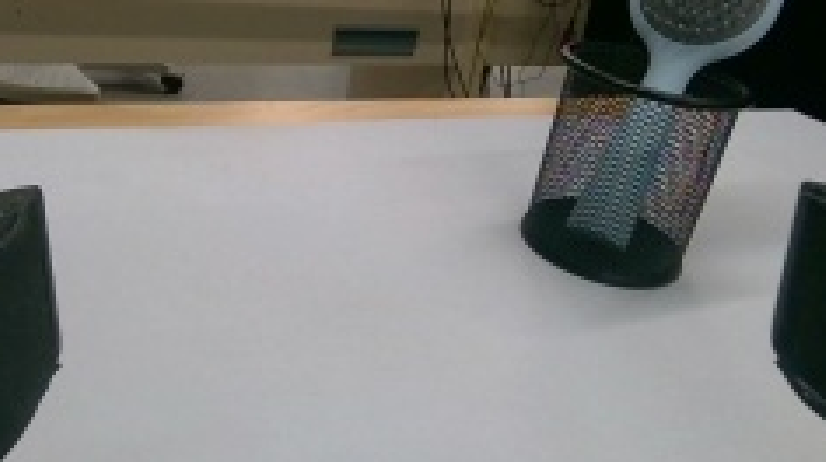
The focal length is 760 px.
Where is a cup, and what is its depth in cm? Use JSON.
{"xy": [635, 152], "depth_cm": 33.7}
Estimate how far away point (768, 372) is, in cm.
31.3
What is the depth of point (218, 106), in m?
0.564
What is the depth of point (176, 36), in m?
1.527
